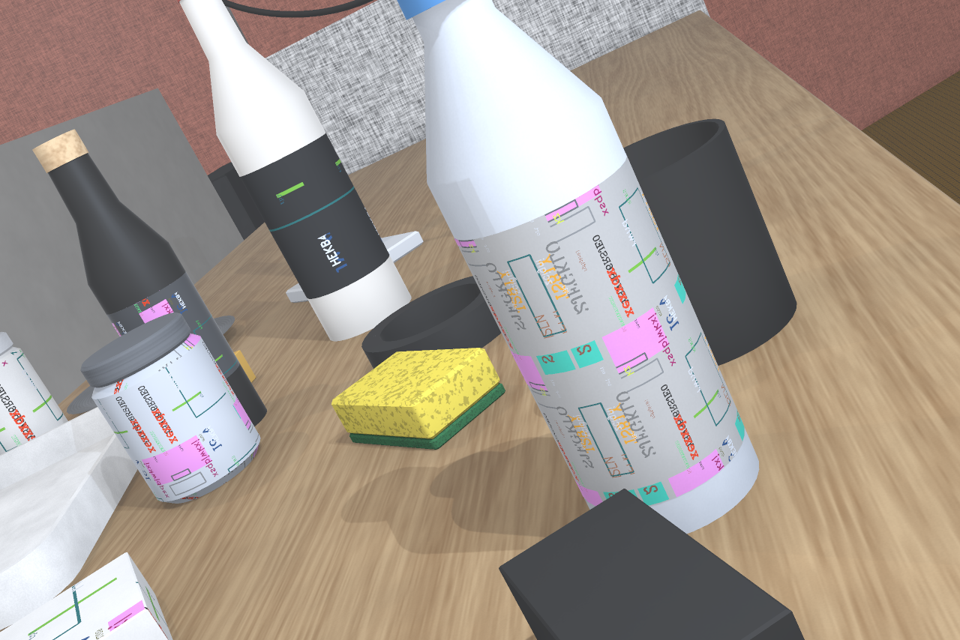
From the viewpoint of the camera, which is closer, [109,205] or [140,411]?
[140,411]

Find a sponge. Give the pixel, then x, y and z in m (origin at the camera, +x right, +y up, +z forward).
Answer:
(419, 398), at (-0.031, -0.040, 0.523)

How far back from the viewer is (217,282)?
1428mm

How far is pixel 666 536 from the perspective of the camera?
11.55 inches

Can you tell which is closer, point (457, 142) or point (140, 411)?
point (457, 142)

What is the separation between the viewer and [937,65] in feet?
12.012

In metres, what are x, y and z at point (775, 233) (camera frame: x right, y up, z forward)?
(0.171, 0.050, 0.591)

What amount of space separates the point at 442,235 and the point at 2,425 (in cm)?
43.4

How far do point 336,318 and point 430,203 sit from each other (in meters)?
0.434

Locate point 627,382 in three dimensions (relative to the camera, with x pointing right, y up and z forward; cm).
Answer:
(4.9, -2.1, 34.0)

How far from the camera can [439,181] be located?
13.14 inches

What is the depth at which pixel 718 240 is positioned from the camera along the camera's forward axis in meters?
0.451

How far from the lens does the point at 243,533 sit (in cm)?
54.5

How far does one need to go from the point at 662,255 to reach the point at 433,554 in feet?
0.547

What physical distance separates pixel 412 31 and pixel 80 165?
123.6 cm

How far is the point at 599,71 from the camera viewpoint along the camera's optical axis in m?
1.620

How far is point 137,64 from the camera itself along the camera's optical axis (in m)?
2.743

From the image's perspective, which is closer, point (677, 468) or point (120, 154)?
point (677, 468)
